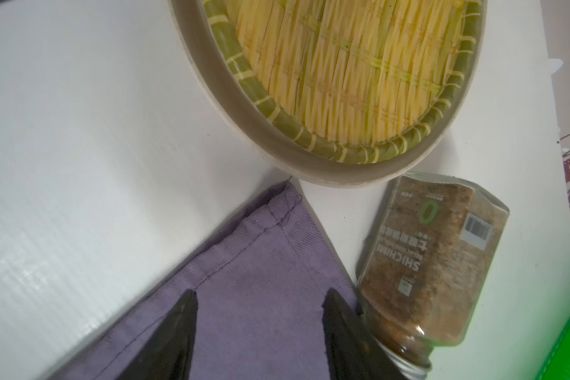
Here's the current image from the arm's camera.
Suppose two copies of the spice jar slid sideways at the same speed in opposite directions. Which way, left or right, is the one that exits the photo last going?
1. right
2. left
2
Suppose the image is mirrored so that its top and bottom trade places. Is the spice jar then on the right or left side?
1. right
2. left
1
